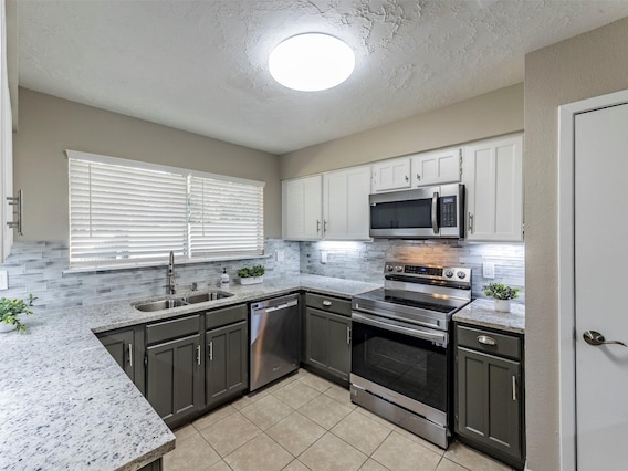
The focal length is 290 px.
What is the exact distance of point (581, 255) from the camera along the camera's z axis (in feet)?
5.39

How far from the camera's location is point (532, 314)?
1.77 m

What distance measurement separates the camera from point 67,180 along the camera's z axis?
215 cm

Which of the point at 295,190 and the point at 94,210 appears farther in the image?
the point at 295,190

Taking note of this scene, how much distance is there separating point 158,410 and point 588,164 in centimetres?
313

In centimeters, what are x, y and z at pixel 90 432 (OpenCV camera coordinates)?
(-68, 60, 84)

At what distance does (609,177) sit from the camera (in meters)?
1.58

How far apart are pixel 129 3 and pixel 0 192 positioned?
1169mm

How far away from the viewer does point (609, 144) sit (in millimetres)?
1578

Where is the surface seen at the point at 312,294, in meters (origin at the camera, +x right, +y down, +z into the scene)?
(-0.03, 0.62, 3.03)

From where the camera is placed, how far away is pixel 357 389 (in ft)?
8.42

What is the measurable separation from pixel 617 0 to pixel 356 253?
256 cm

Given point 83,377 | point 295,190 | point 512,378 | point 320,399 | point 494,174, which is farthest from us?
point 295,190

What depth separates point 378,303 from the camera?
2453mm

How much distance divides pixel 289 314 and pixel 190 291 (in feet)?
3.36

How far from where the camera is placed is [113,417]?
914mm

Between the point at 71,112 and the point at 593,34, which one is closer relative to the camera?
the point at 593,34

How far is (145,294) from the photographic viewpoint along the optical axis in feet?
8.36

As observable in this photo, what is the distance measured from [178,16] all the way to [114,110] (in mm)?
1412

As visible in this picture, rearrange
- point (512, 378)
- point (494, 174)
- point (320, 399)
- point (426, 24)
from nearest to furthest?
point (426, 24) < point (512, 378) < point (494, 174) < point (320, 399)

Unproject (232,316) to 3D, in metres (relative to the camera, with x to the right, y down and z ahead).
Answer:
(-0.73, 0.72, 2.53)

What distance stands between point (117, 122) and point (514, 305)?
3532mm

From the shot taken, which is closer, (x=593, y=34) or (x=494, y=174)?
(x=593, y=34)
